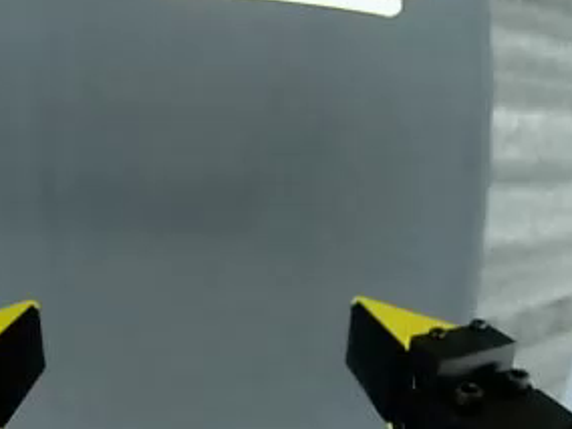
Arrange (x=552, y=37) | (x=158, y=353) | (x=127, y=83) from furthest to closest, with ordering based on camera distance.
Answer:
(x=552, y=37) > (x=158, y=353) > (x=127, y=83)

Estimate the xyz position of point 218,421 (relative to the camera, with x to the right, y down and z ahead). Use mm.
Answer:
(-51, 189, 351)

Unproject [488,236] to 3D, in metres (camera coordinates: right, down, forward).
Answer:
(0.197, 0.027, 0.381)

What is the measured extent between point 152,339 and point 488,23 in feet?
1.364

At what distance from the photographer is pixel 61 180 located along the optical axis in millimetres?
292

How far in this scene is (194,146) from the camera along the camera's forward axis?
310mm

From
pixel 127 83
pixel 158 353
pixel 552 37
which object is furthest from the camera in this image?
pixel 552 37

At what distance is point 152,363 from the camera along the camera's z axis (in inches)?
12.98

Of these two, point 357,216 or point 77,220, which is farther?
point 357,216

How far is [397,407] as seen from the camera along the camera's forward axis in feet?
0.298

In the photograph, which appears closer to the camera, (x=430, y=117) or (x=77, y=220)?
(x=77, y=220)

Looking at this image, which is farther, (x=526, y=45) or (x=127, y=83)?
(x=526, y=45)

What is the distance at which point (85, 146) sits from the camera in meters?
0.292

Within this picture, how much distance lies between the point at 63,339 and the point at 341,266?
237 mm

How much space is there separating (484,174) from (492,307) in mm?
135

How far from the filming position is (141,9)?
28.5 centimetres

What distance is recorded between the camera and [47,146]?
0.286 m

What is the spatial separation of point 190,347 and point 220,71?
0.728 feet

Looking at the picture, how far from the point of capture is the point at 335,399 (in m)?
0.372

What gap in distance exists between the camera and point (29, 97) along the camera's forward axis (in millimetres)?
276

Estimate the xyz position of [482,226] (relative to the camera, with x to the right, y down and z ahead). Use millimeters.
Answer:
(188, 17, 378)

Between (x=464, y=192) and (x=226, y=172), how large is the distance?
0.706 ft

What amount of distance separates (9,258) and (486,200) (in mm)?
422
